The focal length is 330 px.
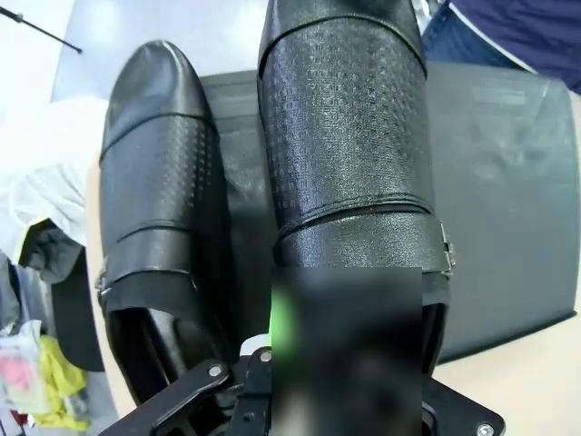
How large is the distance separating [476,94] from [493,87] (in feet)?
0.07

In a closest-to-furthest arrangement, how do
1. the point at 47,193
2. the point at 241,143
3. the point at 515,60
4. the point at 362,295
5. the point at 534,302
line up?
the point at 362,295 < the point at 241,143 < the point at 534,302 < the point at 515,60 < the point at 47,193

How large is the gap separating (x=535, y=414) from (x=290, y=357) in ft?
1.41

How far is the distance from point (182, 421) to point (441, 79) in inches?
10.62

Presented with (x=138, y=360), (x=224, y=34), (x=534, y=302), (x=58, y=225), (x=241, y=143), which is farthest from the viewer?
(x=224, y=34)

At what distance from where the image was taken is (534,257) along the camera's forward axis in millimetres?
246

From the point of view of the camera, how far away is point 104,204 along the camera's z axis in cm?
18.3

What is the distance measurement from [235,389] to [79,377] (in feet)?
4.62

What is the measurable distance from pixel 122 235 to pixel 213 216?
52 mm

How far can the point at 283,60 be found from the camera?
11.8cm

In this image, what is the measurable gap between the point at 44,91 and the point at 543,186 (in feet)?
6.78

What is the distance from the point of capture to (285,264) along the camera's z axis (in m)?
0.11

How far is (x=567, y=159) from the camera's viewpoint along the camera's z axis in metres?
0.24

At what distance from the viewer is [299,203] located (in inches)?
4.40

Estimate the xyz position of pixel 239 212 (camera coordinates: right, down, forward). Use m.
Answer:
(-0.038, -0.008, 0.228)

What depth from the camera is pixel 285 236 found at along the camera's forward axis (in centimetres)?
11.4

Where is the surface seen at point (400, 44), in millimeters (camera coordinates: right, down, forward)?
(44, -73, 118)

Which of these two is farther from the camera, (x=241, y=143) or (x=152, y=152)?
(x=241, y=143)

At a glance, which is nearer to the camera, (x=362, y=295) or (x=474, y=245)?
(x=362, y=295)

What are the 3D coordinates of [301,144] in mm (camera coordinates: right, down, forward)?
(3, -27, 113)

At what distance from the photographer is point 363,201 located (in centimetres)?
10.4

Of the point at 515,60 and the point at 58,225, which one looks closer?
the point at 515,60

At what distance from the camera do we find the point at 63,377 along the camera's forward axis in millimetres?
981
